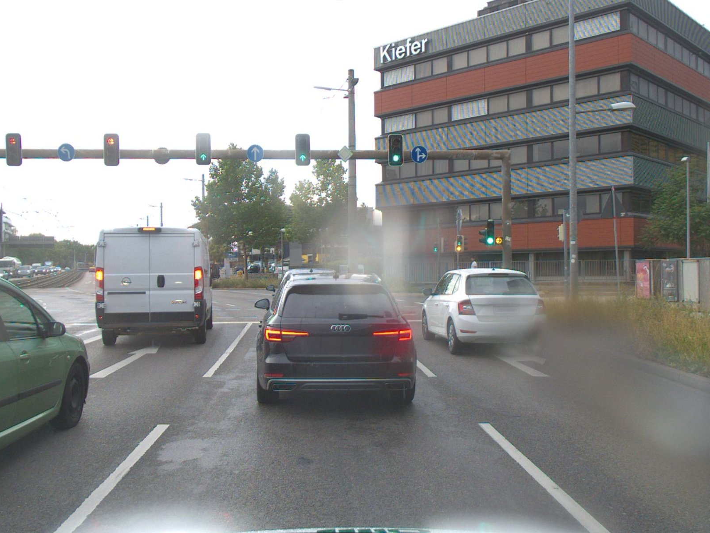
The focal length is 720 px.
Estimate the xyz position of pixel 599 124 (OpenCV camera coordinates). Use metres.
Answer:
(17.16, -9.48, 50.64)

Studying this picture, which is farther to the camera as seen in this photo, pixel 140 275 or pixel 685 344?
pixel 140 275

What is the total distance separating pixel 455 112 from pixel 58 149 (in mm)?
40651

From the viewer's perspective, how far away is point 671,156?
186 feet

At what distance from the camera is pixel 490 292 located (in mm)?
12238

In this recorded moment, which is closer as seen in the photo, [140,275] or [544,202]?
[140,275]

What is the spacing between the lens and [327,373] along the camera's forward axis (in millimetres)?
7238

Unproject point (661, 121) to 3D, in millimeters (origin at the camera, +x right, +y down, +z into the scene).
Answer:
(22510, -10180, 53238)

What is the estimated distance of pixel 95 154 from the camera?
80.3ft

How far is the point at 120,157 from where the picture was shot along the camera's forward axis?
79.5 ft

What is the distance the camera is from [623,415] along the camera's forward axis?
296 inches

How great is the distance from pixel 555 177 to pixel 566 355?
42.8 meters

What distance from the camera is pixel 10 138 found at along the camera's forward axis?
78.1ft

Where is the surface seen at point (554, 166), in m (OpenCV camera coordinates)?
(14.64, -7.00, 52.89)

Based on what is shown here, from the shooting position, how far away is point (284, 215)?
54.8 metres

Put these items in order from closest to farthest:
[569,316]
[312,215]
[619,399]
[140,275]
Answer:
1. [619,399]
2. [140,275]
3. [569,316]
4. [312,215]

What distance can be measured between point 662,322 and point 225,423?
829cm

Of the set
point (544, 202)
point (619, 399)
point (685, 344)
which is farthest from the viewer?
point (544, 202)

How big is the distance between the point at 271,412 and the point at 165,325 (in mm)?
6898

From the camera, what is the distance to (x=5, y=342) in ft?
17.1

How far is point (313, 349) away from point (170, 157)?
1902 cm

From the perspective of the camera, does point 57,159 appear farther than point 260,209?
No

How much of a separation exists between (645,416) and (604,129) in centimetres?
4660
